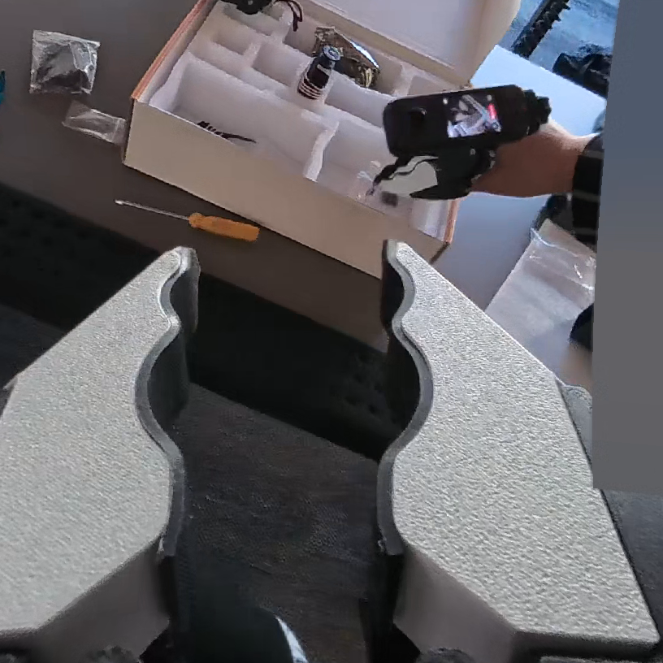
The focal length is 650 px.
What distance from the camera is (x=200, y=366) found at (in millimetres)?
557

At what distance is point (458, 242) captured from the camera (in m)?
0.78

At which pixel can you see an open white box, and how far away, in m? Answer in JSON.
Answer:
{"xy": [366, 4], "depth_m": 0.822}

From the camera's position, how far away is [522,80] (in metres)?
1.02

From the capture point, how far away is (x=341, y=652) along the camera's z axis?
3.856 ft

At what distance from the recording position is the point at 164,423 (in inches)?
4.11

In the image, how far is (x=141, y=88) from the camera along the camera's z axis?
598mm

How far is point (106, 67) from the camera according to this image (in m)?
0.71

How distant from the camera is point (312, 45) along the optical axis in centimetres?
78.0
